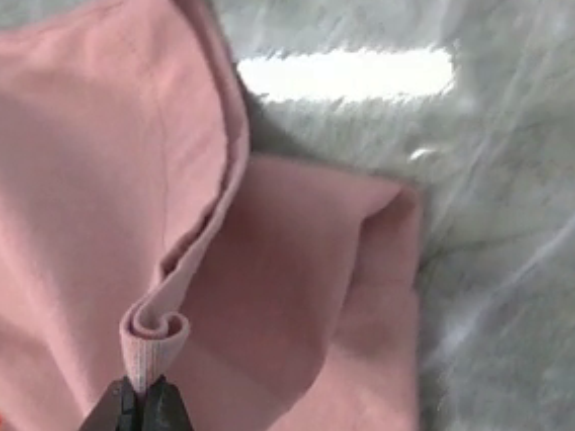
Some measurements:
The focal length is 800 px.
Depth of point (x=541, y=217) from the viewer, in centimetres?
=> 19.0 cm
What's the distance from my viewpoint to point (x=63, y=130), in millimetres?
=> 248 mm
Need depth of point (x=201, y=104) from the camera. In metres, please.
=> 0.223 m
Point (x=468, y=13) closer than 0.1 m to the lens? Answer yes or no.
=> no
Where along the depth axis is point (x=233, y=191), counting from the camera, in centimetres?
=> 21.4 cm
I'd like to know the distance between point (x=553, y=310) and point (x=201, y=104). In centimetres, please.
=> 10.5 cm
